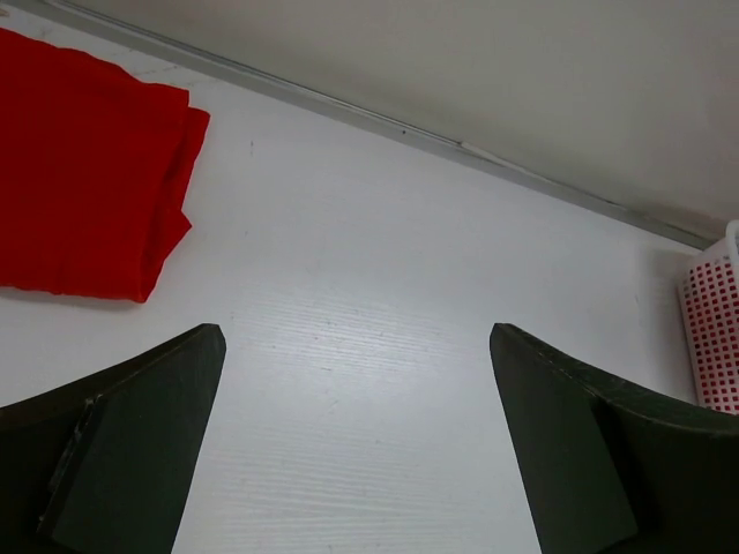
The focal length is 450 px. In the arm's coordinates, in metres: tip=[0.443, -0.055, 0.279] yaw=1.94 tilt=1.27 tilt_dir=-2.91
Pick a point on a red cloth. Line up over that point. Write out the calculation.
Red cloth: at (101, 144)
Where the gripper would land: (238, 404)
Error right in the image ≈ -0.132 m
Error up in the image ≈ 0.193 m
Image right, in the arm's axes = (cos(yaw), sin(yaw)) = (cos(1.94), sin(1.94)) = (-0.361, 0.933)
Image up, in the arm's axes = (-sin(yaw), cos(yaw)) = (-0.933, -0.361)
Move = error right * image right + error up * image up = -0.132 * (-0.361, 0.933) + 0.193 * (-0.933, -0.361) = (-0.132, -0.193) m
Target = tip + move = (0.443, -0.055) + (-0.132, -0.193) = (0.311, -0.248) m
Distance to move = sqrt((-0.132)^2 + (-0.193)^2) = 0.234 m
Already lined up (within 0.02 m)? 0.234 >= 0.02, so no
